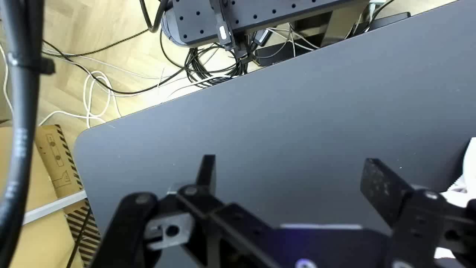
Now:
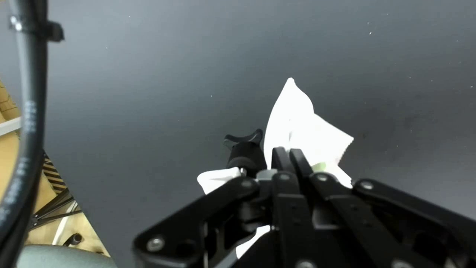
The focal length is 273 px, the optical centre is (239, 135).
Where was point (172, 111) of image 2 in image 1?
hidden
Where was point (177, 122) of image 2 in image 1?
hidden
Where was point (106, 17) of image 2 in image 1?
[177, 140]
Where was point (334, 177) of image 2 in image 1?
moved
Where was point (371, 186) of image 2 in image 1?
on the gripper
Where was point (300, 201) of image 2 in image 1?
on the gripper
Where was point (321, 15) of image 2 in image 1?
[356, 149]
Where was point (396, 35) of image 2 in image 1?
[425, 169]
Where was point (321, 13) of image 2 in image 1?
[356, 148]
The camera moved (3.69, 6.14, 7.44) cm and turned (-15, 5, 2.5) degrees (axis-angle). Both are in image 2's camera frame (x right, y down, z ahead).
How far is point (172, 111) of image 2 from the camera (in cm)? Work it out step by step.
Same point in image 1: hidden, so can't triangulate
Depth ~ 45.1 cm
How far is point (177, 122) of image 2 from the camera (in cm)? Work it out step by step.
Same point in image 1: hidden, so can't triangulate
Depth ~ 45.8 cm
